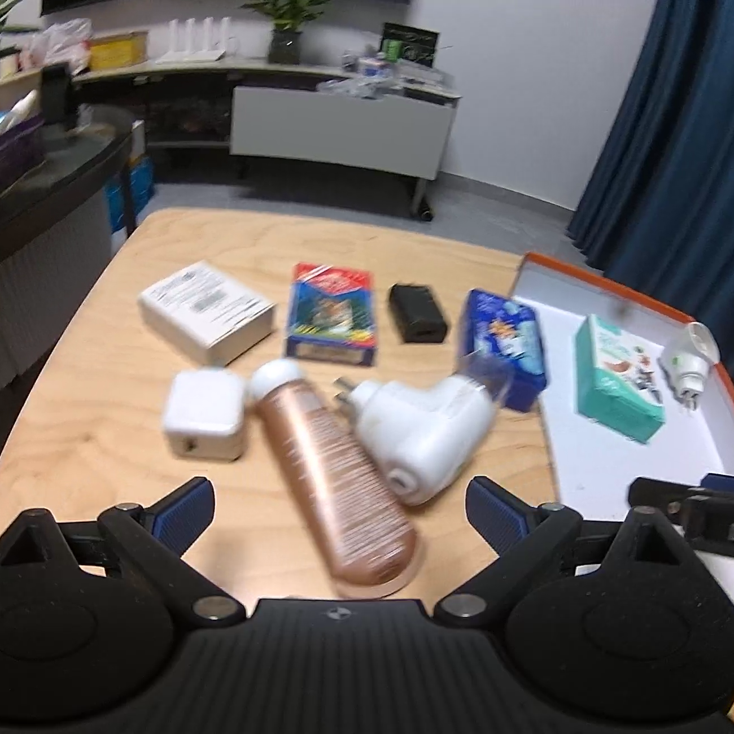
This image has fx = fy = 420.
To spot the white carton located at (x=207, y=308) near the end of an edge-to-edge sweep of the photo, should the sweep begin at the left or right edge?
right
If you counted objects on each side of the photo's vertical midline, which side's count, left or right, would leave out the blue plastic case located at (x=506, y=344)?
left
